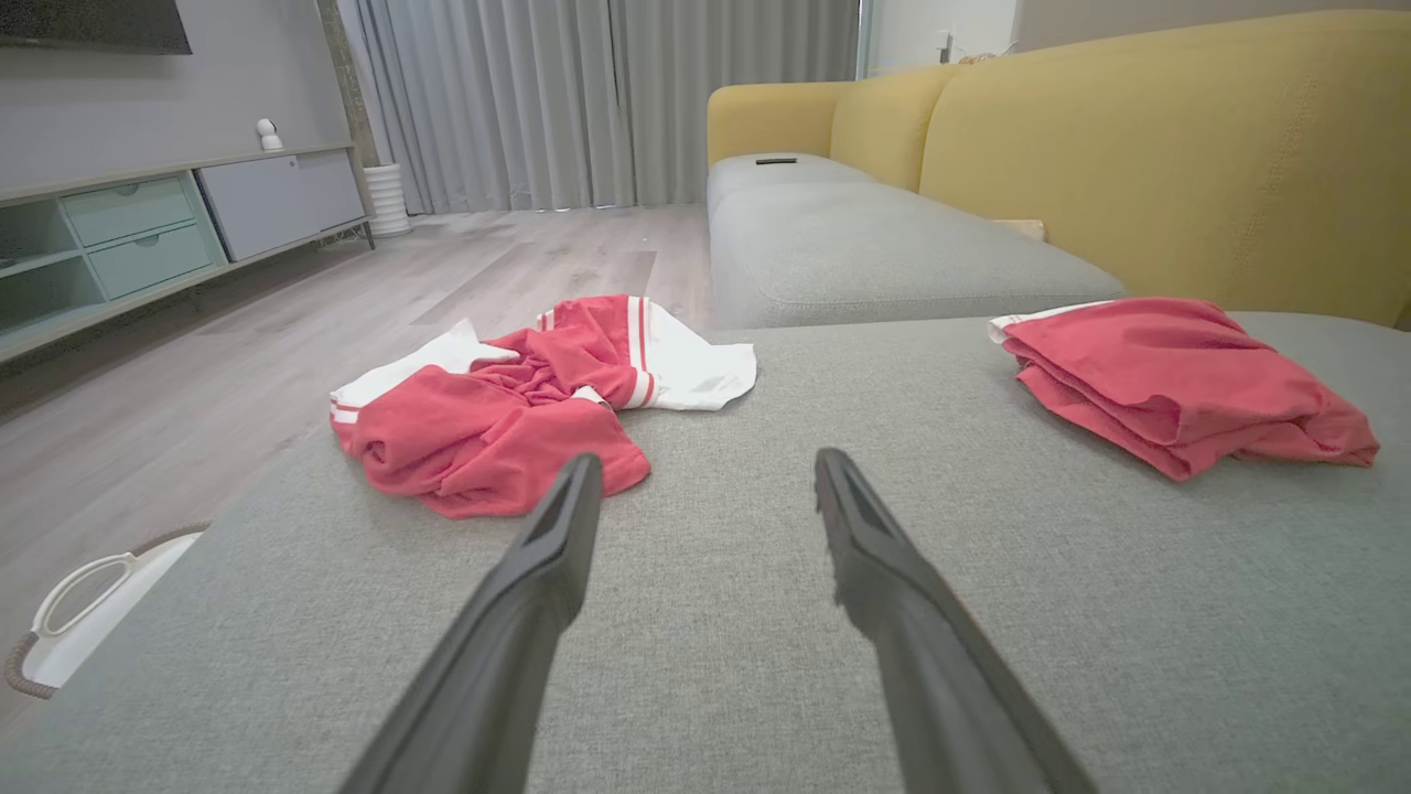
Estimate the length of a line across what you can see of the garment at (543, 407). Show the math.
Actual span ≈ 27.2 cm
Edge pixels: (342, 446), (755, 367)
Span in the image = √((755 - 342)² + (446 - 367)²) = 420 px
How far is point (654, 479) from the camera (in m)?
0.31
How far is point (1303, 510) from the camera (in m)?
0.26
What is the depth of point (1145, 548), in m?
0.25
